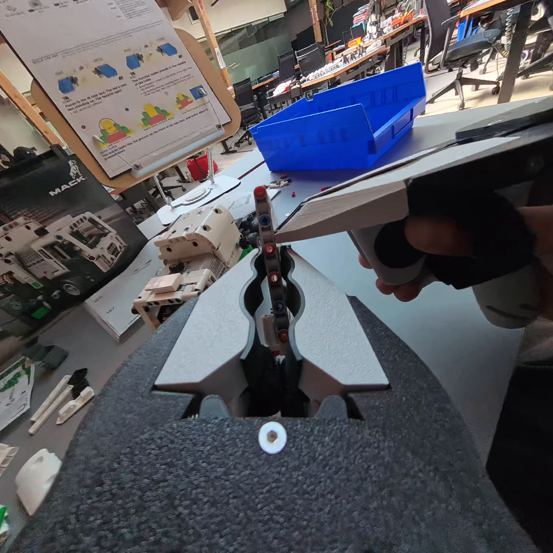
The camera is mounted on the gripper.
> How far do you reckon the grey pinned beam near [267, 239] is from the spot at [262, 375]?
6.9 cm
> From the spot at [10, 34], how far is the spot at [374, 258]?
72.6 cm
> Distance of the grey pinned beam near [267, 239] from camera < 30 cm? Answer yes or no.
Yes
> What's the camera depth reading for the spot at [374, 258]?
12.0 cm
